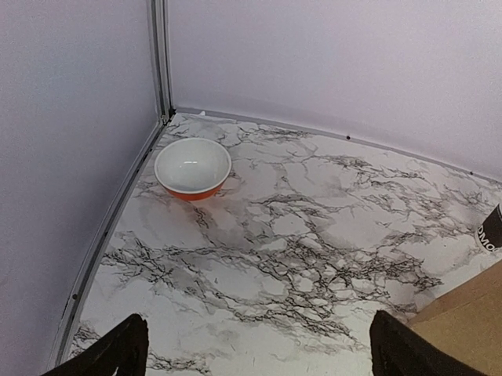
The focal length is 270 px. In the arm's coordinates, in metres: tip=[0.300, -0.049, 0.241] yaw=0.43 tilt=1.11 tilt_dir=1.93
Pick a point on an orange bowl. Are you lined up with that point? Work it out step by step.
Orange bowl: pixel (192, 168)
Going straight down, the gripper lands at: (235, 358)
Error right in the image ≈ -0.080 m
Error up in the image ≈ 0.283 m
Image right, in the arm's axes = (cos(yaw), sin(yaw)) = (cos(0.43), sin(0.43)) = (0.909, 0.417)
Image up, in the arm's axes = (-sin(yaw), cos(yaw)) = (-0.417, 0.909)
Move = error right × image right + error up × image up = -0.080 × (0.909, 0.417) + 0.283 × (-0.417, 0.909) = (-0.191, 0.224) m
New position = tip + move = (0.300, -0.049) + (-0.191, 0.224) = (0.109, 0.175) m
Distance to move = √((-0.191)² + 0.224²) = 0.294 m
Lined up (within 0.02 m)? 0.294 ≥ 0.02, so no
